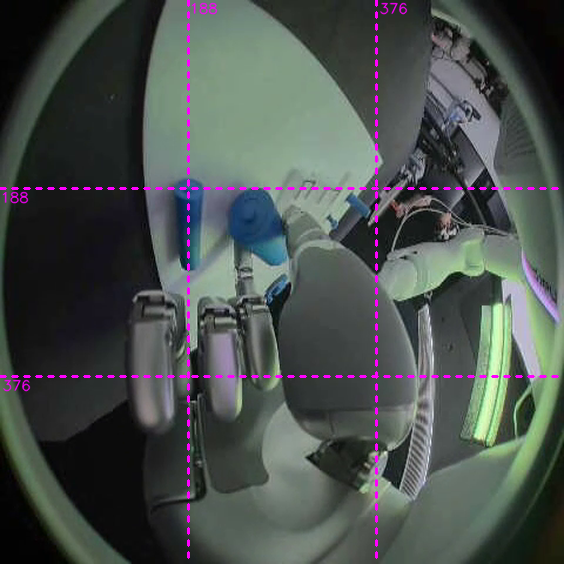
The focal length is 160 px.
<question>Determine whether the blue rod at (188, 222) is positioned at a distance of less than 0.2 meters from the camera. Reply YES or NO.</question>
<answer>YES</answer>
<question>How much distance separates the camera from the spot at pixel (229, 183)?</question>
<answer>0.093 meters</answer>
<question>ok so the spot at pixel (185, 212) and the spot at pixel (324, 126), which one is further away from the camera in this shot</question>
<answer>The spot at pixel (324, 126)</answer>
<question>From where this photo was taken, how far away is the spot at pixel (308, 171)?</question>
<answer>0.138 meters</answer>
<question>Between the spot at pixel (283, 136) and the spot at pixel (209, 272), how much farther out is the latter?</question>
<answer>0.061 meters</answer>
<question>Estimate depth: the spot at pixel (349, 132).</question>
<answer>0.125 meters</answer>
